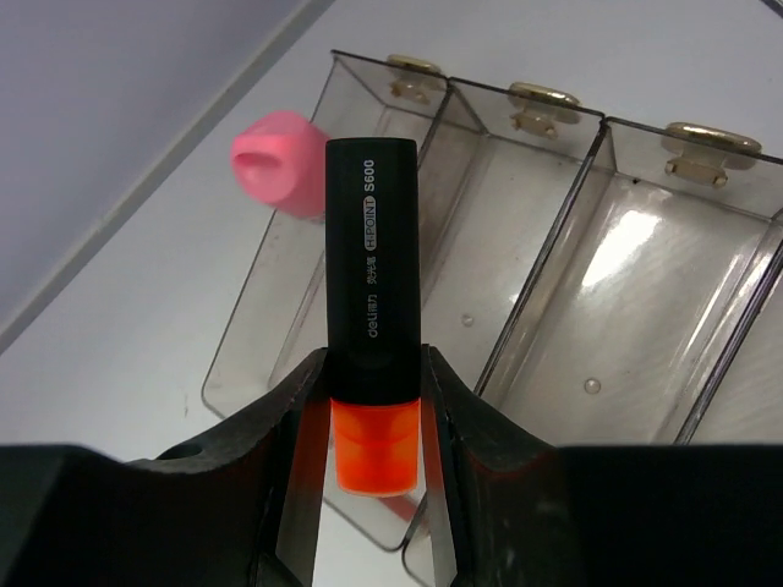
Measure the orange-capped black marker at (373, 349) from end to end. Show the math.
Real size ≈ 10.2 cm
Edges: (371, 138), (375, 495)
Apparent size = √((375 − 371)² + (495 − 138)²) = 357 px
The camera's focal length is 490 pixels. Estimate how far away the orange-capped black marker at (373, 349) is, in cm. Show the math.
Distance from the camera = focal length × real size ÷ apparent size = 490 × 10.2 ÷ 357 = 14.0 cm
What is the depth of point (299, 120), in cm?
20.3
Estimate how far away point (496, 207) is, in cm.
28.9
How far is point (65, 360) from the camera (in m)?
0.469
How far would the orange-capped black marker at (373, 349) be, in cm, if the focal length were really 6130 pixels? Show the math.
Distance from the camera = focal length × real size ÷ apparent size = 6130 × 10.2 ÷ 357 = 175.1 cm
